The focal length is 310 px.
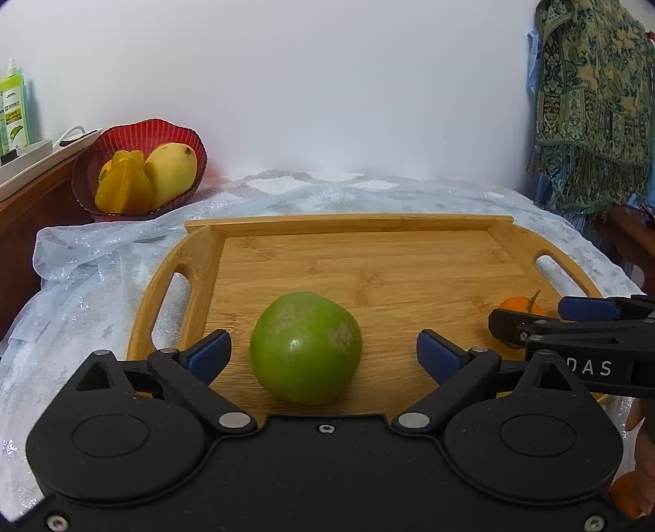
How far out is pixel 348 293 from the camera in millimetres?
238

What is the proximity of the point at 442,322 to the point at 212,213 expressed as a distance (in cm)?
27.8

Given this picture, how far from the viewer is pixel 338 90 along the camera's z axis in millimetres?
503

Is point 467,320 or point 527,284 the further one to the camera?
point 527,284

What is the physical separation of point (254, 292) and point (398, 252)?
0.140 metres

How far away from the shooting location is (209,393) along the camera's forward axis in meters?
0.069

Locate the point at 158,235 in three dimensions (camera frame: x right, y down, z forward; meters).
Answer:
(-0.183, -0.025, 0.297)

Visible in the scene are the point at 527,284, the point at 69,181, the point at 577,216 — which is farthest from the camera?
the point at 577,216

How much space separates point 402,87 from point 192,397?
0.602 meters

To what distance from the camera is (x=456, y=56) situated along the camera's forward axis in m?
0.476

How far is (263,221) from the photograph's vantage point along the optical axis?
0.298 metres

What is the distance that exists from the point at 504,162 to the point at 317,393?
2.358 feet

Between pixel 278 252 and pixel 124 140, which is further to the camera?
pixel 124 140

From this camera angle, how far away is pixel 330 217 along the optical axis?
0.308 m

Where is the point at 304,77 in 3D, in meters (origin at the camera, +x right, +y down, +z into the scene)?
(-0.039, -0.325, 0.481)

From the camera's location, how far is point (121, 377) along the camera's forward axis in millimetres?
69

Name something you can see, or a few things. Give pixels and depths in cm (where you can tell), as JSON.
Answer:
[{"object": "wooden tray", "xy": [360, 262], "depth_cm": 27.3}, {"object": "wooden cabinet", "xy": [24, 196]}, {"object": "red bowl", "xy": [135, 138], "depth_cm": 42.1}, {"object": "tangerine", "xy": [516, 306]}, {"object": "patterned scarf", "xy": [593, 102]}, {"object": "green round fruit", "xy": [306, 347], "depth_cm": 12.9}]

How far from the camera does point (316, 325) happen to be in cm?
13.4
